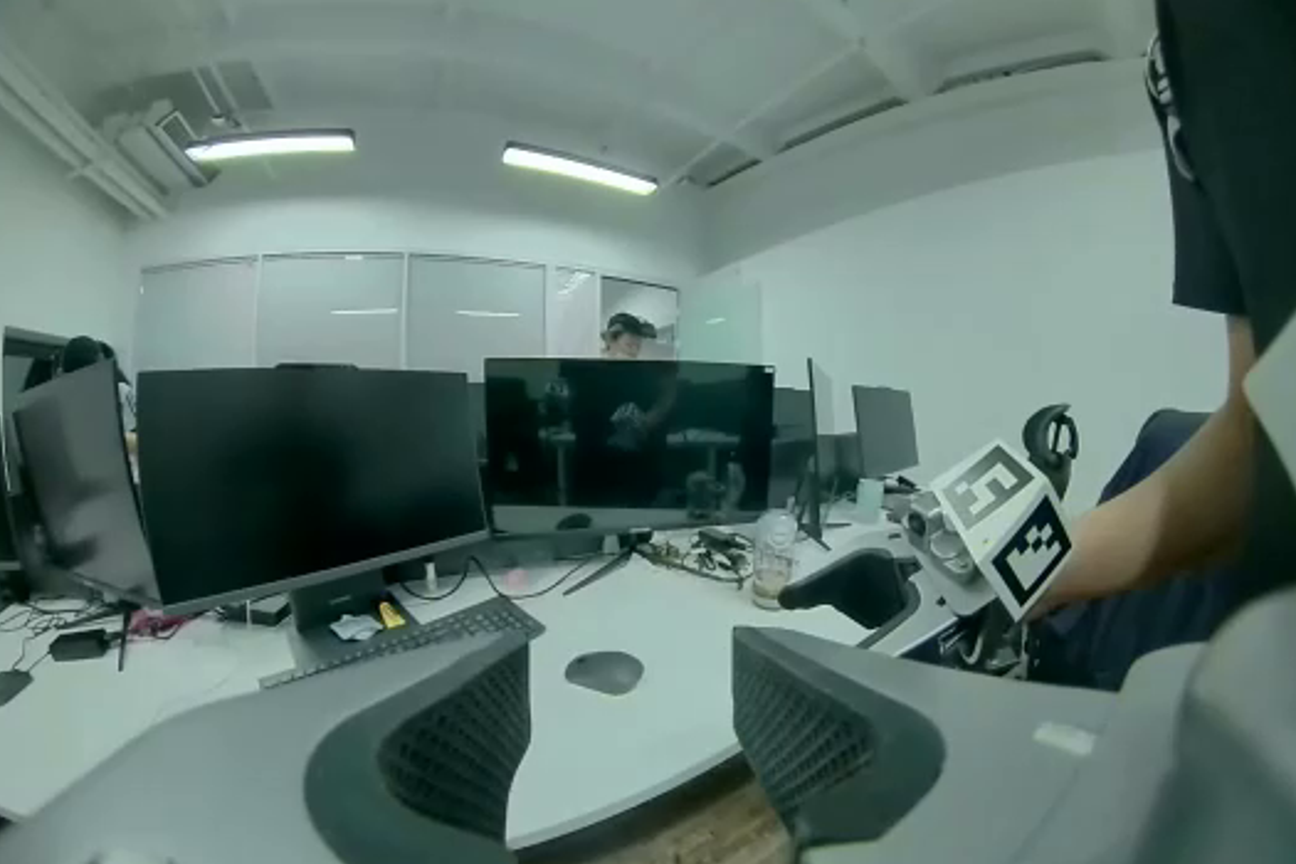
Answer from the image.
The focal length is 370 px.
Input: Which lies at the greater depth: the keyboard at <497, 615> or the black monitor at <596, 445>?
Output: The black monitor.
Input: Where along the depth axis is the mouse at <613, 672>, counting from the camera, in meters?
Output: ~0.468 m.
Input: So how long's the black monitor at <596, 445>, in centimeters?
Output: ~60.6 cm.
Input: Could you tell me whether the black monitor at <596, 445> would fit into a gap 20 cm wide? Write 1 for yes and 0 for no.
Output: 0
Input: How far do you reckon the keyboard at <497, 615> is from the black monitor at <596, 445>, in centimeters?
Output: ~36.9 cm.
